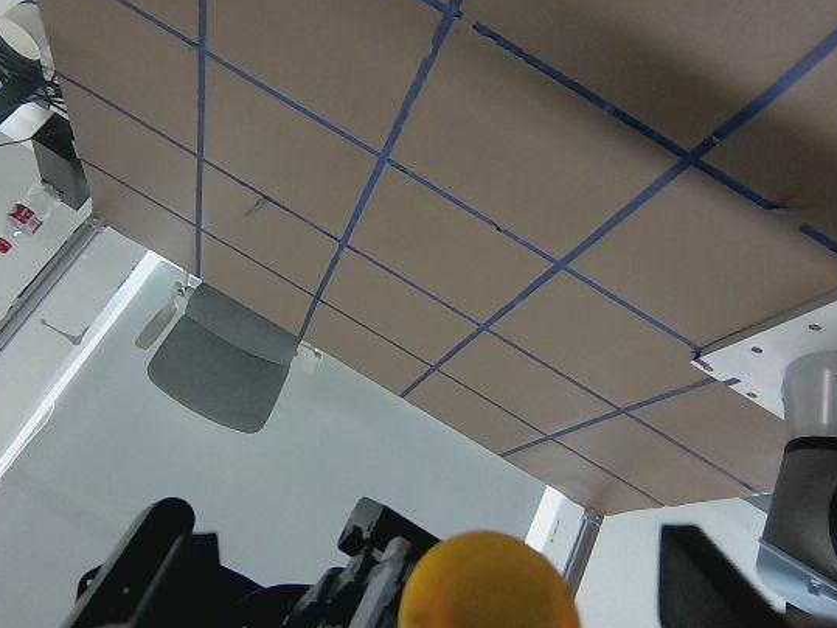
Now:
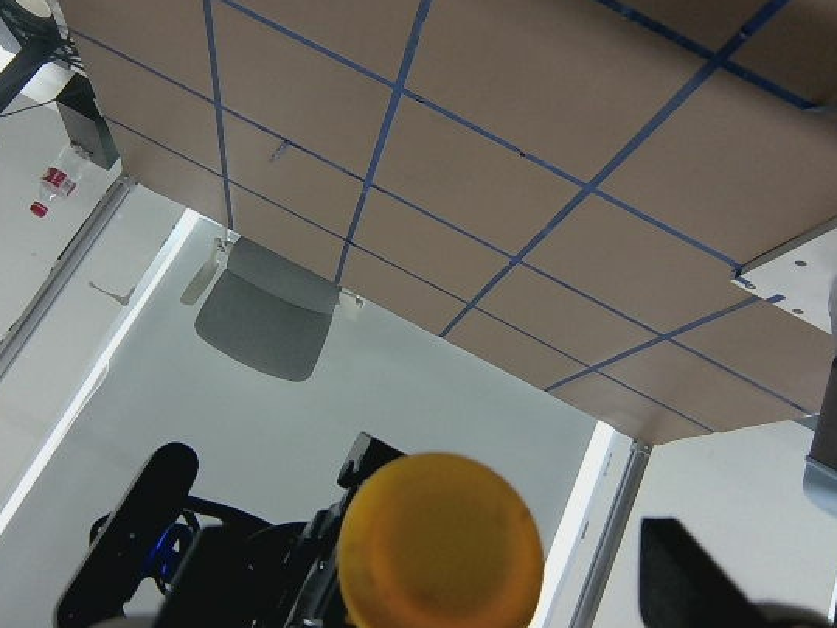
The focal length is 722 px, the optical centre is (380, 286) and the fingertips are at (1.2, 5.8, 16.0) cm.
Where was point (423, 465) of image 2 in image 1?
[474, 542]
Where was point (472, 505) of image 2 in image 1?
[521, 582]
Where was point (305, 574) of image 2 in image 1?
out of view
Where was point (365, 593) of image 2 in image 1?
out of view
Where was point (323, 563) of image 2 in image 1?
out of view
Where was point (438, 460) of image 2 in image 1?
[487, 538]
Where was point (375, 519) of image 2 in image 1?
[436, 592]
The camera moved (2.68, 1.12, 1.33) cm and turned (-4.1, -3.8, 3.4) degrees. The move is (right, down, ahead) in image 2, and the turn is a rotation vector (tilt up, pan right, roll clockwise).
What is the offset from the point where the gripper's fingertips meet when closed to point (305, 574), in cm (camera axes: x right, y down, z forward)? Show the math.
Same point in image 1: out of view, so can't triangulate
Depth by eye ≈ 27.7 cm
Right of the camera = (x - centre x) · depth / focal length = (305 - 380) · 27.7 / 722 = -2.9 cm
Down from the camera = (y - centre y) · depth / focal length = (574 - 286) · 27.7 / 722 = 11.0 cm
Offset = (right, down, depth) - fingertips = (-2.9, 11.0, 27.7) - (1.2, 5.8, 16.0) = (-4.1, 5.2, 11.7) cm
If I closed now, would that point be between the fingertips? no
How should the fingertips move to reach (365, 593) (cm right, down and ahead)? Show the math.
Same point in image 1: out of view, so can't triangulate
Depth by eye ≈ 15.7 cm
Right of the camera = (x - centre x) · depth / focal length = (365 - 380) · 15.7 / 722 = -0.3 cm
Down from the camera = (y - centre y) · depth / focal length = (593 - 286) · 15.7 / 722 = 6.7 cm
Offset = (right, down, depth) - fingertips = (-0.3, 6.7, 15.7) - (1.2, 5.8, 16.0) = (-1.5, 0.9, -0.3) cm
If I closed now, would that point be between the fingertips? yes
